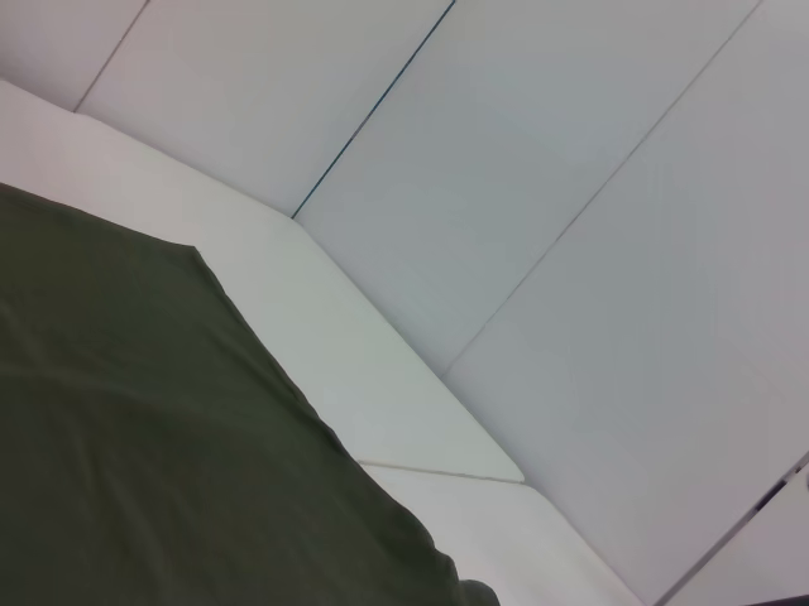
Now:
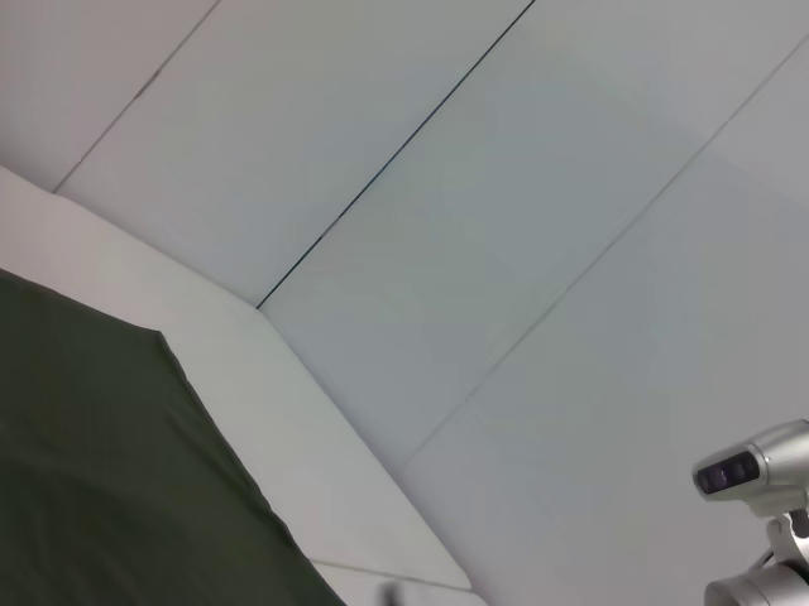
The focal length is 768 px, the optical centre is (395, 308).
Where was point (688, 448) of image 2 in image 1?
[742, 332]
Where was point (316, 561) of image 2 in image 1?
[364, 463]
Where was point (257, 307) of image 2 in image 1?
[291, 217]
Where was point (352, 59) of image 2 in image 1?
out of view
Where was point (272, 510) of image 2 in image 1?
[319, 418]
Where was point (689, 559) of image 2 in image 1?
[745, 443]
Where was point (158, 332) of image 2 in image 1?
[192, 247]
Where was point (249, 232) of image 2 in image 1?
[276, 140]
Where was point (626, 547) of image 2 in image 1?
[679, 434]
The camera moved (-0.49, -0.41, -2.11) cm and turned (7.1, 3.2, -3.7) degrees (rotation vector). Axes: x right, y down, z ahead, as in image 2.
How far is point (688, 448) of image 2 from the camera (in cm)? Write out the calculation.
In image 1: (742, 332)
Lens distortion: small
With the camera's turn undone = (742, 332) rotated by (-7.1, -3.2, 3.7) degrees = (690, 447)
Shift in x = 690 - 688 = 2 px, too small to triangulate
Depth by eye ~ 86.3 cm
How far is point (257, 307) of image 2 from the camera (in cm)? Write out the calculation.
In image 1: (291, 217)
Lens distortion: small
With the camera's turn undone = (291, 217) rotated by (-7.1, -3.2, 3.7) degrees = (251, 304)
Shift in x = 251 - 257 = -6 px, too small to triangulate
Depth by eye ~ 123.8 cm
